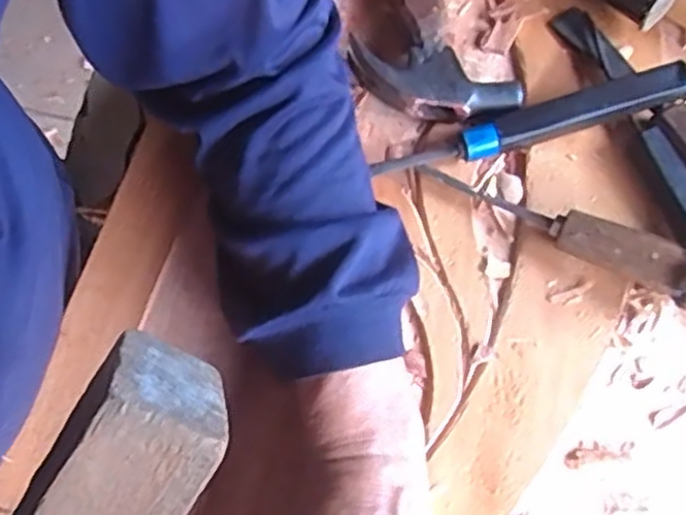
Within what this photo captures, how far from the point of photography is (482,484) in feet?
1.284

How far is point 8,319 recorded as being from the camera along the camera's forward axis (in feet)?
1.164

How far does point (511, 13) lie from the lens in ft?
1.660

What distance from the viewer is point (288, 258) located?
0.364 metres

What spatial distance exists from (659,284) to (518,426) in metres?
0.114

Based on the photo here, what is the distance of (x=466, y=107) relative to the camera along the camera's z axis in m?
0.463

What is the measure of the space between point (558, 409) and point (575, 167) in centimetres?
15.6

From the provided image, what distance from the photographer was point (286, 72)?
351mm

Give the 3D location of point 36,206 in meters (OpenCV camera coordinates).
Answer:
(-0.165, -0.026, 0.387)

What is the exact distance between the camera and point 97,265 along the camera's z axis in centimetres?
43.3

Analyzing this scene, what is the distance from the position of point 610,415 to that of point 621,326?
0.054 meters

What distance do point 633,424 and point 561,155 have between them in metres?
0.172

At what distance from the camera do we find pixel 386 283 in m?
0.367

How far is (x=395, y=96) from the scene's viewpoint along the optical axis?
47.0cm

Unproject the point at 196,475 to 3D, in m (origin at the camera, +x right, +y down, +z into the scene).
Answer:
(-0.045, 0.067, 0.216)

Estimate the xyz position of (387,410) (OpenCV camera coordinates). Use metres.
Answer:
(0.022, 0.077, 0.359)
